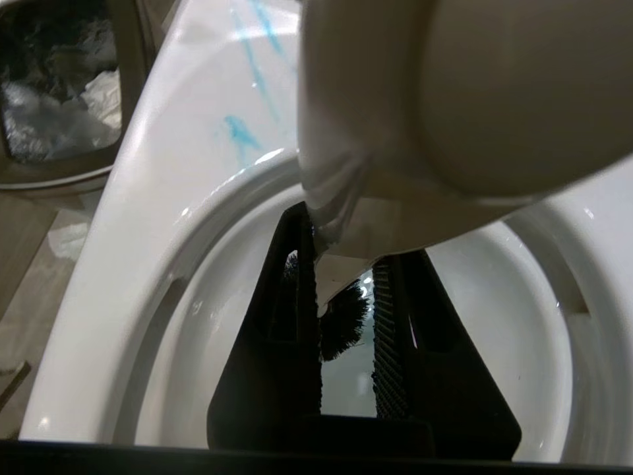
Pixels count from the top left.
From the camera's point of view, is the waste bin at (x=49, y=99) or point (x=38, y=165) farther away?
I think the waste bin at (x=49, y=99).

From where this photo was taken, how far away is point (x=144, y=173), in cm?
Maybe 24.4 cm.

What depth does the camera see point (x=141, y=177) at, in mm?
Somewhere near 244 mm.

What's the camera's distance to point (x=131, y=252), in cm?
24.0 cm or so.

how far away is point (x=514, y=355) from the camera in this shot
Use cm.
31.7 cm.

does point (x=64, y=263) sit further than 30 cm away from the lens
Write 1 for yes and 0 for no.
1

